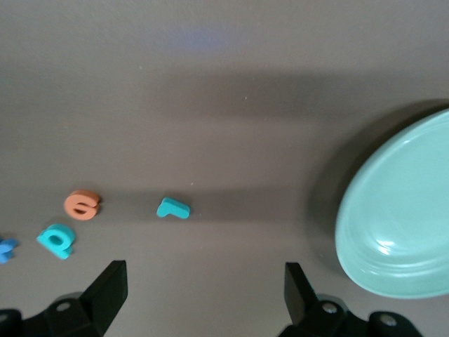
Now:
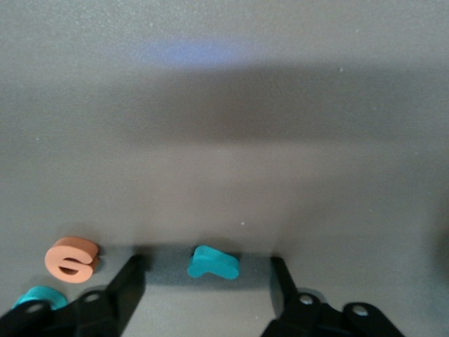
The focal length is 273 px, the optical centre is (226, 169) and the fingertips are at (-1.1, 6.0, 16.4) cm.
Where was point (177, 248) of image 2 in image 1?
[151, 197]
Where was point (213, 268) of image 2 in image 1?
[173, 211]
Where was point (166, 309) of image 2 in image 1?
[141, 239]
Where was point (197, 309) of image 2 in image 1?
[162, 240]
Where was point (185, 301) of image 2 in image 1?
[154, 234]
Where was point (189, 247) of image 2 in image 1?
[159, 198]
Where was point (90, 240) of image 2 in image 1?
[95, 192]
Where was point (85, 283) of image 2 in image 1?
[89, 221]
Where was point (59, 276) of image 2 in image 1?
[73, 215]
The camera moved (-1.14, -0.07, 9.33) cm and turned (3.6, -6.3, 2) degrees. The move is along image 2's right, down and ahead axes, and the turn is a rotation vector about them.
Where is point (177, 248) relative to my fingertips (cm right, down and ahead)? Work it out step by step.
Match in image 1: (151, 197)
Lens distortion: small
With the camera's turn undone = (151, 197) rotated by (-3.6, 6.3, -2) degrees = (183, 216)
Parallax in y = 216 − 248 = -32 px
Pixels from centre = 216 − 169 = 47 px
Depth = (focal length × move down − pixels from centre × move ahead) / parallax = (273 × (-0.07) − 47 × 9.33) / (-32) = (-19.11 − 438.51) / (-32) = -457.62 / (-32) = 14.3 cm
Right of the camera = (x − centre x) × depth / focal length = (177 − 226) × 14.3 / 273 = -2.6 cm
Down from the camera = (y − centre y) × depth / focal length = (248 − 169) × 14.3 / 273 = 4.1 cm
Offset = (right, down, depth) − fingertips = (-2.6, 4.1, 14.3) − (-1.1, 6.0, 16.4) = (-1.5, -1.9, -2.1) cm
Would the fingertips close on that exact spot? no
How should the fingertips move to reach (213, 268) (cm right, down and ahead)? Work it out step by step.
Match in image 1: (173, 211)
Lens distortion: small
With the camera's turn undone = (173, 211) rotated by (-3.6, 6.3, -2) degrees = (205, 229)
Parallax in y = 229 − 268 = -39 px
Pixels from centre = 229 − 169 = 60 px
Depth = (focal length × move down − pixels from centre × move ahead) / parallax = (273 × (-0.07) − 60 × 9.33) / (-39) = (-19.11 − 559.8) / (-39) = -578.91 / (-39) = 14.8 cm
Right of the camera = (x − centre x) × depth / focal length = (213 − 226) × 14.8 / 273 = -0.7 cm
Down from the camera = (y − centre y) × depth / focal length = (268 − 169) × 14.8 / 273 = 5.4 cm
Offset = (right, down, depth) − fingertips = (-0.7, 5.4, 14.8) − (-1.1, 6.0, 16.4) = (0.4, -0.6, -1.6) cm
Would the fingertips close on that exact spot? yes
